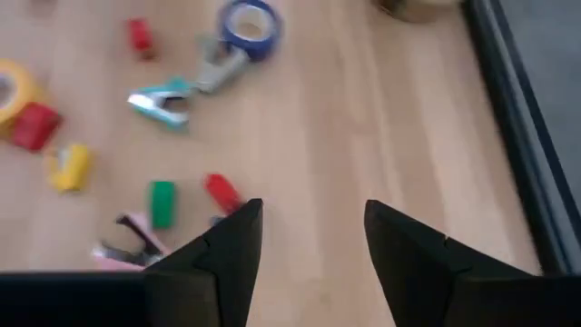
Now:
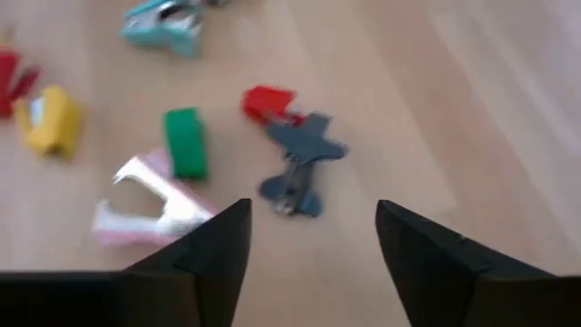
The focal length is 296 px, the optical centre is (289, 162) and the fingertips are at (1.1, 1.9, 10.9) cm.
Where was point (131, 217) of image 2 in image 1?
[117, 251]
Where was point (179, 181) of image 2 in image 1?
[154, 230]
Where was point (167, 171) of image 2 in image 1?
[147, 223]
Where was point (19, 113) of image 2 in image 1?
[48, 158]
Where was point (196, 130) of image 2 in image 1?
[171, 200]
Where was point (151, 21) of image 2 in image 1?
[155, 103]
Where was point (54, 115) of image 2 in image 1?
[75, 166]
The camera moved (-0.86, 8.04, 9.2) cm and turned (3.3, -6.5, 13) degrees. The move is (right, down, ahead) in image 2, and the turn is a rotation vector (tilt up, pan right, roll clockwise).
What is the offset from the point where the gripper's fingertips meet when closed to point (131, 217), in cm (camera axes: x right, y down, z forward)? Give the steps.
Same point in image 1: (117, 251)
Lens distortion: small
With the camera's turn undone = (117, 251) rotated by (-3.3, 6.5, -13) degrees = (181, 296)
Shift in y = 296 − 217 = 79 px
Pixels from centre = 296 − 162 = 134 px
Depth = (focal length × move down − pixels from centre × move ahead) ÷ shift = (296 × 8.04 − 134 × 9.2) ÷ 79 = (2379.84 − 1232.8) ÷ 79 = 1147.04 ÷ 79 = 14.5 cm
Right of the camera = (x − centre x) × depth ÷ focal length = (131 − 289) × 14.5 ÷ 296 = -7.7 cm
Down from the camera = (y − centre y) × depth ÷ focal length = (217 − 162) × 14.5 ÷ 296 = 2.7 cm
Offset = (right, down, depth) − fingertips = (-7.7, 2.7, 14.5) − (1.1, 1.9, 10.9) = (-8.8, 0.8, 3.6) cm
Between the fingers? no
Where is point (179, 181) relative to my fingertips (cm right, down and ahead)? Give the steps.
Same point in image 1: (154, 230)
Lens distortion: small
With the camera's turn undone = (154, 230) rotated by (-3.3, 6.5, -13) degrees = (210, 269)
Shift in y = 269 − 181 = 88 px
Pixels from centre = 269 − 162 = 107 px
Depth = (focal length × move down − pixels from centre × move ahead) ÷ shift = (296 × 8.04 − 107 × 9.2) ÷ 88 = (2379.84 − 984.4) ÷ 88 = 1395.44 ÷ 88 = 15.9 cm
Right of the camera = (x − centre x) × depth ÷ focal length = (179 − 289) × 15.9 ÷ 296 = -5.9 cm
Down from the camera = (y − centre y) × depth ÷ focal length = (181 − 162) × 15.9 ÷ 296 = 1.0 cm
Offset = (right, down, depth) − fingertips = (-5.9, 1.0, 15.9) − (1.1, 1.9, 10.9) = (-7.0, -0.9, 5.0) cm
Between the fingers? no
